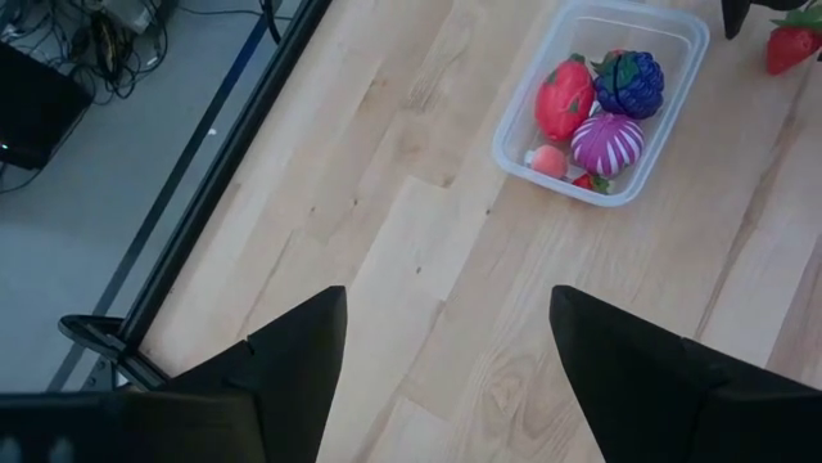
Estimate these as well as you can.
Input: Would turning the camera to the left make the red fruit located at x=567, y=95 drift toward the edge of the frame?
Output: Yes.
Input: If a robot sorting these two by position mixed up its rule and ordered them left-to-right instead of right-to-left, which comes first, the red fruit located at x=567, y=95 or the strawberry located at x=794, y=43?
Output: The red fruit.
